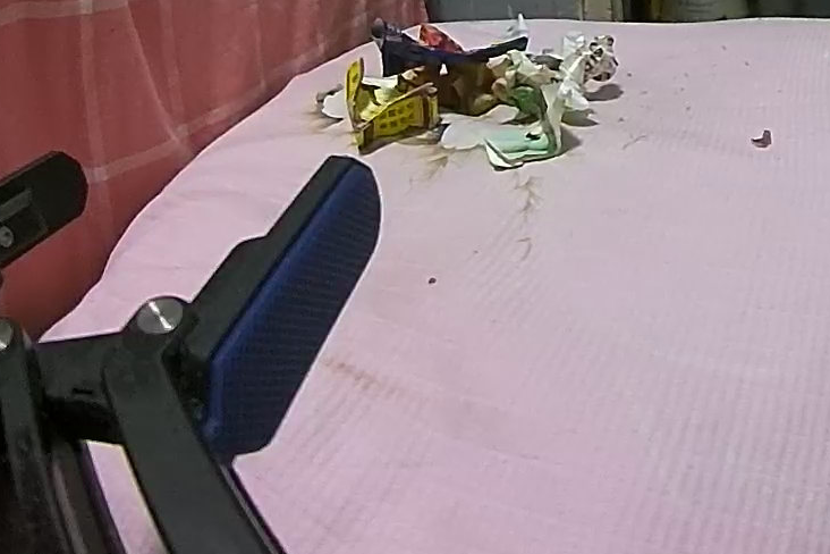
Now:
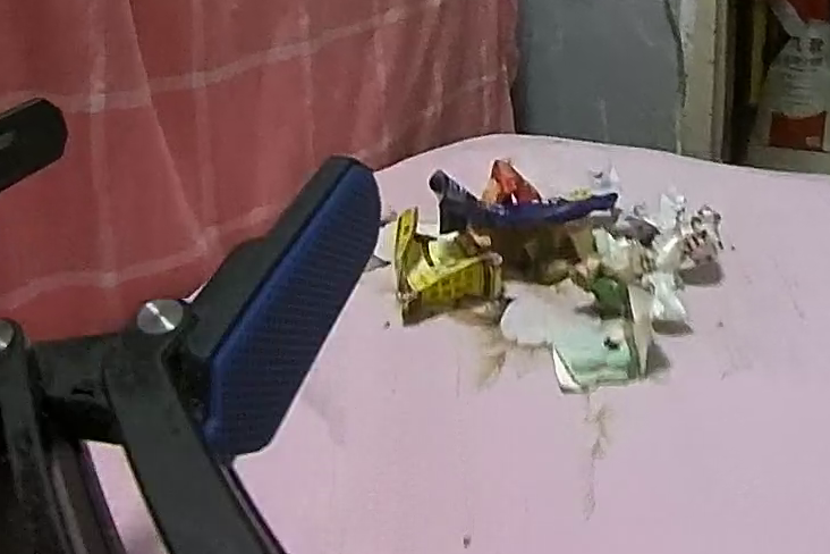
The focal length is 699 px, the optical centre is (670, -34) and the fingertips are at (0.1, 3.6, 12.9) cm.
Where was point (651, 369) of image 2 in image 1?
[566, 148]
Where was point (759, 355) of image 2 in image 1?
[653, 132]
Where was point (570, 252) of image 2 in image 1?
[492, 85]
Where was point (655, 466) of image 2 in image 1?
[575, 210]
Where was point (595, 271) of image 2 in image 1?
[513, 80]
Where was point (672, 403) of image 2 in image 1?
[586, 168]
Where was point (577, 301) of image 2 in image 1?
[502, 118]
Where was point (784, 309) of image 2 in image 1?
[673, 106]
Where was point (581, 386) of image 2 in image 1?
[510, 164]
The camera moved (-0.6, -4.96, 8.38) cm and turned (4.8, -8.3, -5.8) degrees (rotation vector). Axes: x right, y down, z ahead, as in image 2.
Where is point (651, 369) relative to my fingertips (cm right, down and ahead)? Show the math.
Match in image 1: (566, 148)
Lens distortion: too large to triangulate
Depth ≈ 26.0 cm
Right of the camera ≈ -0.8 cm
Down from the camera ≈ 17.0 cm
From the fingertips = (right, down, depth) − fingertips = (-0.8, 17.0, 26.0) − (0.1, 3.6, 12.9) = (-0.9, 13.4, 13.1) cm
Would closing now pinch that exact spot? no
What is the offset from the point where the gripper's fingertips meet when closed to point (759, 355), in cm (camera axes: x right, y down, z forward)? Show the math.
Match in image 1: (653, 132)
Lens distortion: too large to triangulate
Depth ≈ 27.0 cm
Right of the camera ≈ 3.9 cm
Down from the camera ≈ 17.0 cm
From the fingertips = (right, down, depth) − fingertips = (3.9, 17.0, 27.0) − (0.1, 3.6, 12.9) = (3.8, 13.4, 14.1) cm
Would closing now pinch that exact spot? no
